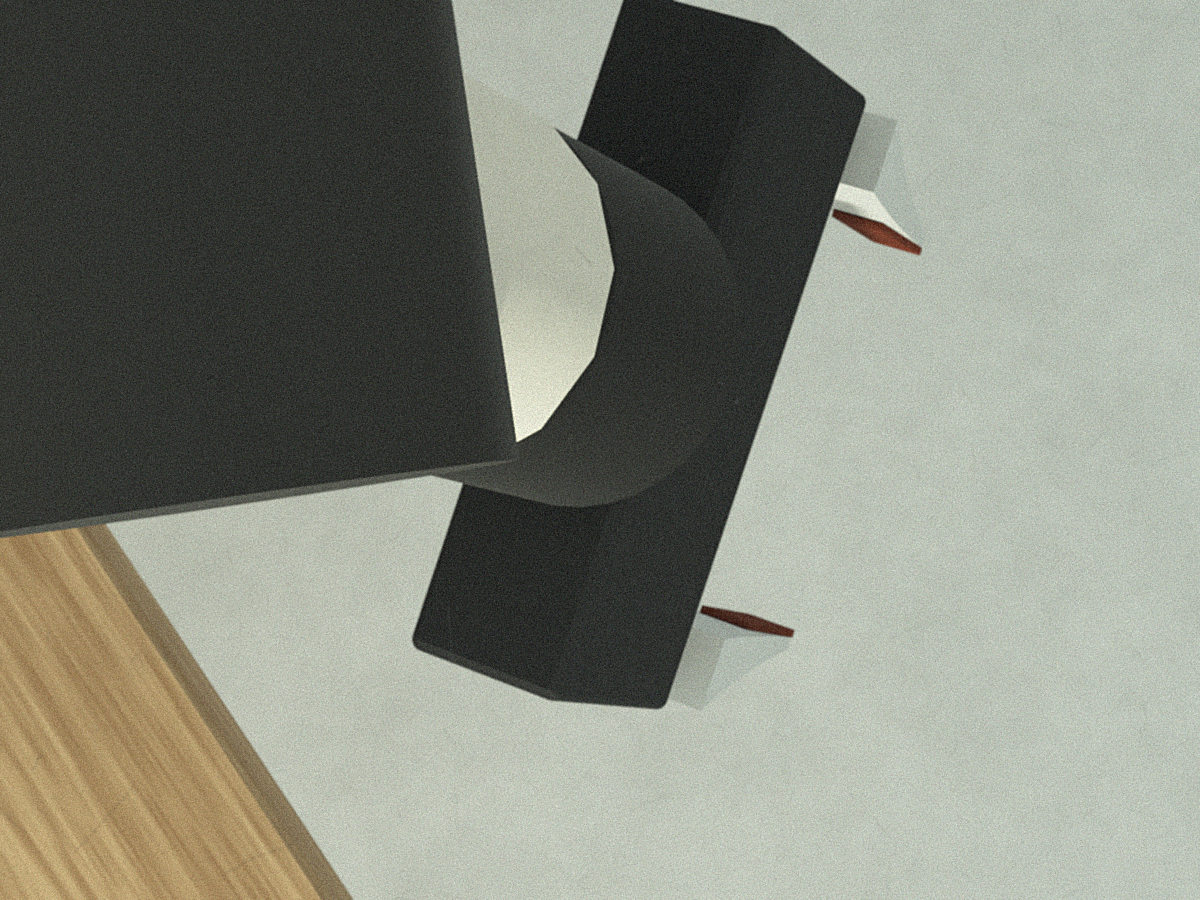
What's the camera's distance to the spot at pixel (x=225, y=698) in metres?
roughly 1.484 meters
For this image, determine the depth of the spot at pixel (x=314, y=347). (in metres)
roughly 0.295 meters
Check the photo: how much farther is the spot at pixel (x=693, y=835) than the spot at pixel (x=399, y=354) in metres?
roughly 1.181 meters
Which sits further from the lens, the spot at pixel (x=1051, y=296) or the spot at pixel (x=681, y=677)?
the spot at pixel (x=1051, y=296)
What's the camera's distance to the spot at pixel (x=594, y=552) in metres?
roughly 0.438 meters
How far apart are the spot at pixel (x=693, y=835) and the spot at pixel (x=225, y=698) in real space, point to point in metres?
roughly 0.260 meters
